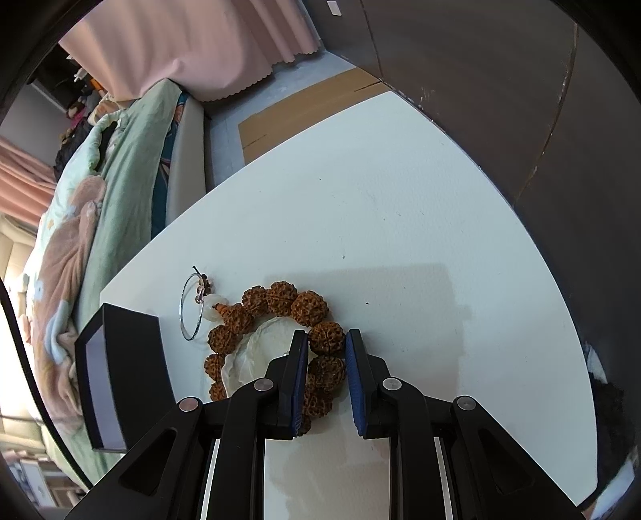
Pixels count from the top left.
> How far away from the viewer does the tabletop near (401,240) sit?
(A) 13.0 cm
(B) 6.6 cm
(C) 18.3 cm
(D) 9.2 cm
(A) 13.0 cm
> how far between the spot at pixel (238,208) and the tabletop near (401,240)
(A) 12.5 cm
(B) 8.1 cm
(A) 12.5 cm
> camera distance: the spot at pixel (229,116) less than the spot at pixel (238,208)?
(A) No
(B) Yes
(A) No
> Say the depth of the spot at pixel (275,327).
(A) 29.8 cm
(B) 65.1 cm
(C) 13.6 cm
(C) 13.6 cm
